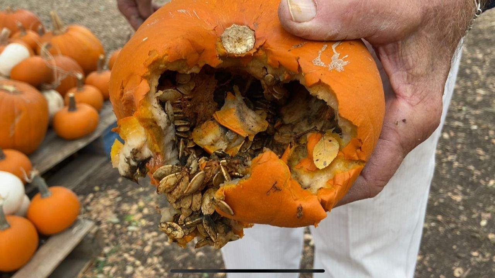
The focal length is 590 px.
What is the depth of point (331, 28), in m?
0.737
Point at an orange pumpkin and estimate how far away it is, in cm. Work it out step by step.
Position in the image: (74, 43)
Opposite edges: (53, 29), (97, 59)
Size in pixels = sqrt((97 - 53)**2 + (59 - 29)**2) = 53 px
Physical size ~ 18.0 cm
Depth = focal length * physical size / size in pixels = 590 * 18.0 / 53 = 200.4 cm
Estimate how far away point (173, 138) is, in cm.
78.9
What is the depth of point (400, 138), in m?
0.831
